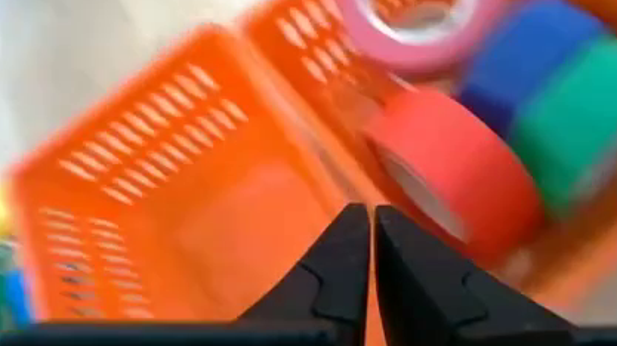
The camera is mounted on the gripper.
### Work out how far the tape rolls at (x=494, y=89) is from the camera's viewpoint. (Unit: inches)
5.8

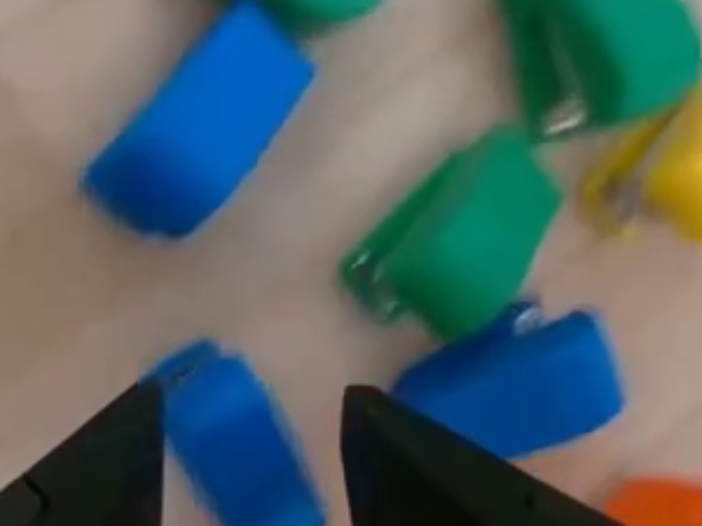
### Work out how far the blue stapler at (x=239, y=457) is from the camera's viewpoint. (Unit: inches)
4.6

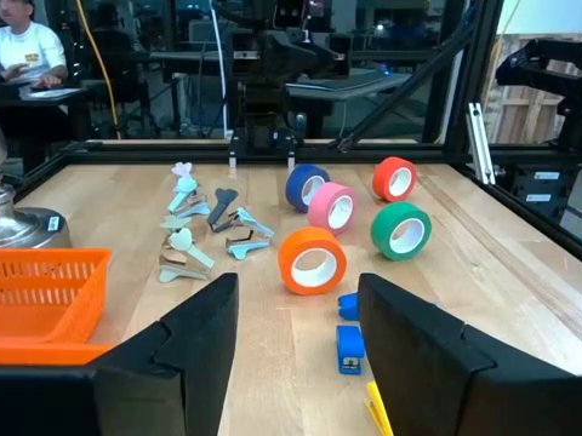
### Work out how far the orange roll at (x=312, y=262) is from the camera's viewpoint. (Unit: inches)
15.5

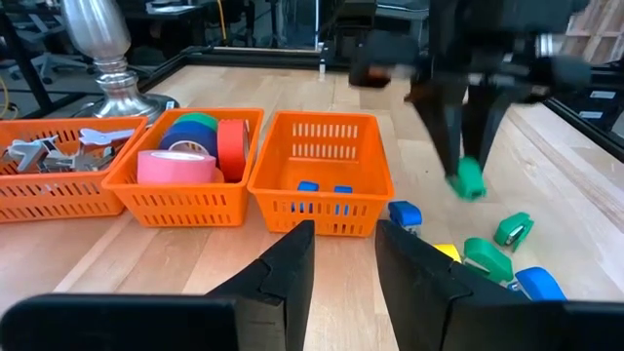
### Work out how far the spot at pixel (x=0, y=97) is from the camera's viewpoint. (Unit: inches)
102.7

